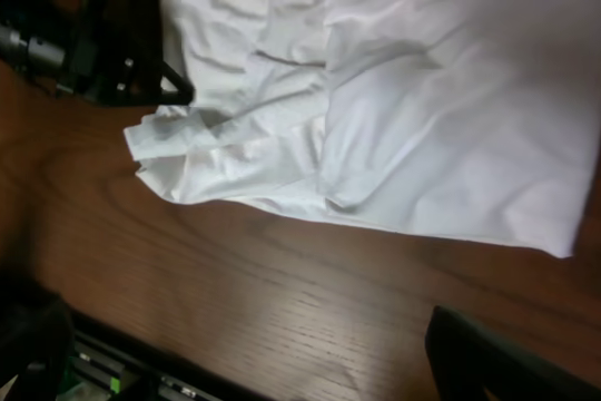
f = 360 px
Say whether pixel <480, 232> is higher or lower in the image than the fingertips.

Higher

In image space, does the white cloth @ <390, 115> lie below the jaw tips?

No

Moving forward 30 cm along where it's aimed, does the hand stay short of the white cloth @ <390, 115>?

No

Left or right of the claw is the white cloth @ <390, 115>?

Right

